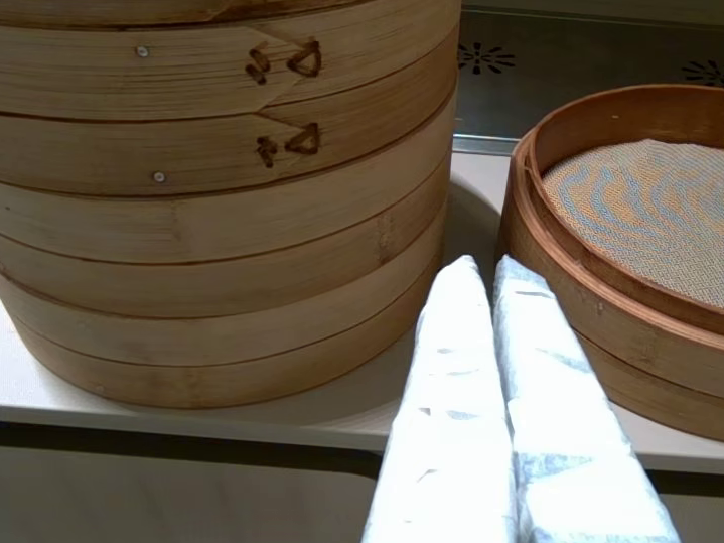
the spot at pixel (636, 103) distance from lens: 17.8 in
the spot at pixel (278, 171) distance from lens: 9.8 in
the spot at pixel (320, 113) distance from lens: 9.5 in
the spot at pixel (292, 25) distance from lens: 8.4 in
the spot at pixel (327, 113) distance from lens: 9.5 in
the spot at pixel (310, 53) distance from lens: 8.8 in
